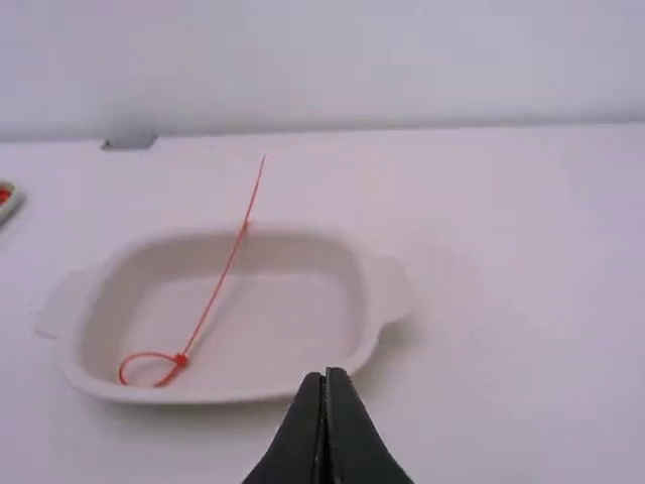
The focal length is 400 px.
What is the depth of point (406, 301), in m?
0.27
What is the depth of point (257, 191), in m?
0.43
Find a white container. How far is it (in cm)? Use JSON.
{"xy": [305, 303], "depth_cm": 30.5}
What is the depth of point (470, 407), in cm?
24.3
